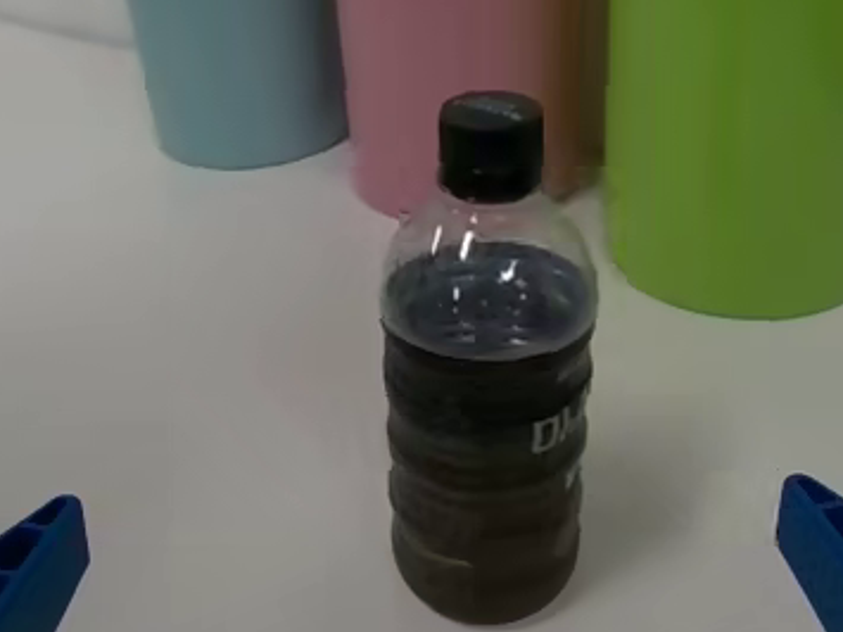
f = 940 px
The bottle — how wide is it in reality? 0.064 m
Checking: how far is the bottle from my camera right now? 0.271 m
